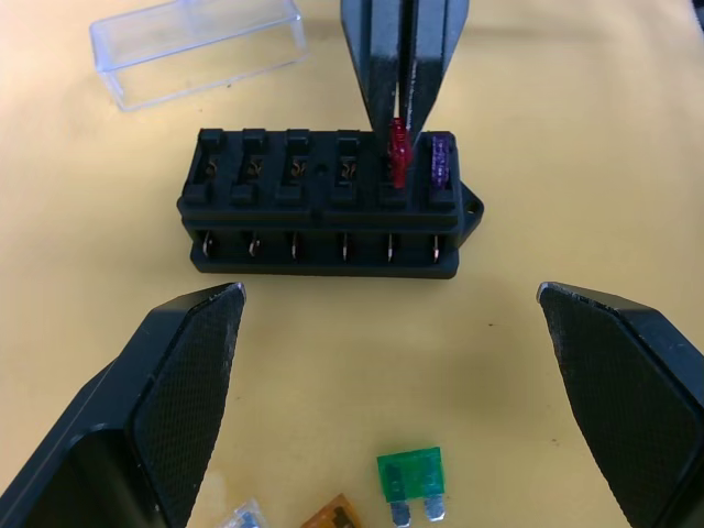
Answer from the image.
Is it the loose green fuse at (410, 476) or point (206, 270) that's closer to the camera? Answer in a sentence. In the depth comparison of the loose green fuse at (410, 476) and point (206, 270), the closer one is the loose green fuse at (410, 476).
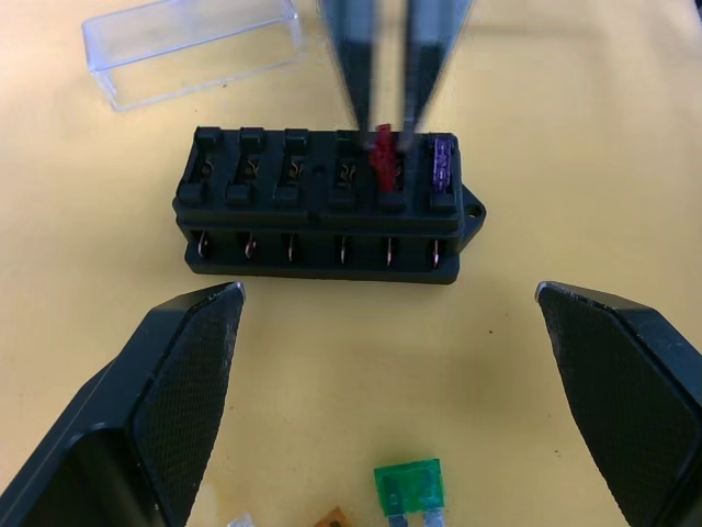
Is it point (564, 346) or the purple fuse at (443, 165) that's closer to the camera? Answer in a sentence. In the depth comparison of point (564, 346) and the purple fuse at (443, 165), the closer one is point (564, 346).
